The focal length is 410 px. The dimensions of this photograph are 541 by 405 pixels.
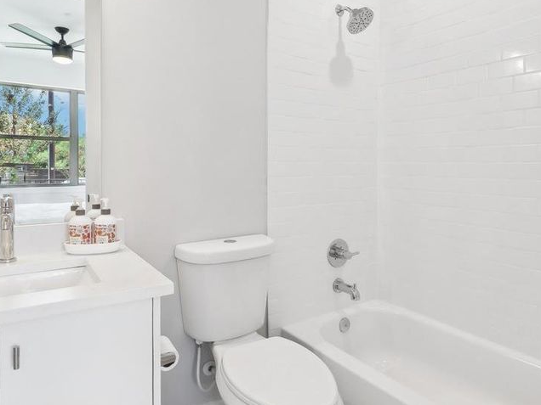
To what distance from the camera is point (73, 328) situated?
1.03 m

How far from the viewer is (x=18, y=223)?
4.79 ft

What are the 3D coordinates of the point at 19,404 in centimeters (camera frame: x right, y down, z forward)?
(-59, 48, 97)

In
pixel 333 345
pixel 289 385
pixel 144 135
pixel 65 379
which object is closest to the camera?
pixel 65 379

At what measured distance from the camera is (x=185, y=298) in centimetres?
172

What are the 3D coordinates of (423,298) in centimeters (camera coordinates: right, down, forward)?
(81, 51, 219)

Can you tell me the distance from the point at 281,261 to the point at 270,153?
539 mm

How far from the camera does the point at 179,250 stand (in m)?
1.71

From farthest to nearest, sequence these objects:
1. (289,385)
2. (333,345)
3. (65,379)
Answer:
(333,345), (289,385), (65,379)

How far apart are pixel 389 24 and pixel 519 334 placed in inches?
67.1

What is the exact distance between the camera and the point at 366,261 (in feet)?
7.72

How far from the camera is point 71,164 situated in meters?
1.53

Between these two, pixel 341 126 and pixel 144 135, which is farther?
pixel 341 126

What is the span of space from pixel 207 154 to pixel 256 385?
965 millimetres

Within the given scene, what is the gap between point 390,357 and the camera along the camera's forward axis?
85.6 inches

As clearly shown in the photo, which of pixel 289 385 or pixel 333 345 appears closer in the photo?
pixel 289 385

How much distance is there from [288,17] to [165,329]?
158 centimetres

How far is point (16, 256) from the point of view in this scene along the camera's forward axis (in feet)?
4.66

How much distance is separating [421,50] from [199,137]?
126 centimetres

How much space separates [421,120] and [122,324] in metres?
1.76

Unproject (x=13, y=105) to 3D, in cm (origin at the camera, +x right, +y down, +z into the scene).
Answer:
(-92, -35, 143)

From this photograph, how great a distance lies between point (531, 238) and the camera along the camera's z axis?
5.69ft
